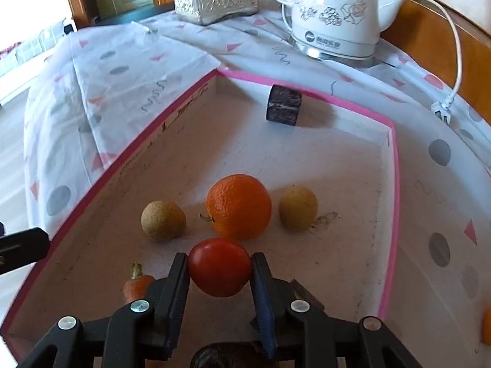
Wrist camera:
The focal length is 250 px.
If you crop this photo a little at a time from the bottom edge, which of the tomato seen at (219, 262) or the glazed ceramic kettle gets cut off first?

The tomato

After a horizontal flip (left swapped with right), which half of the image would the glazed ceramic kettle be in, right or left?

Left

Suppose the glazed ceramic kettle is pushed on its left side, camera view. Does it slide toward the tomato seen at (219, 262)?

No

